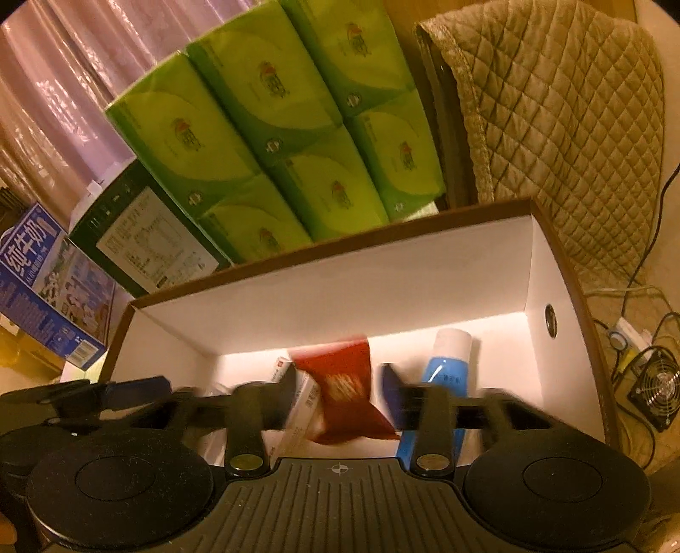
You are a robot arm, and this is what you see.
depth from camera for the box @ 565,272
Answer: Around 0.120 meters.
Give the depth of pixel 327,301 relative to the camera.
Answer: Around 0.228 meters.
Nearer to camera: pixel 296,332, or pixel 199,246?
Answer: Pixel 296,332.
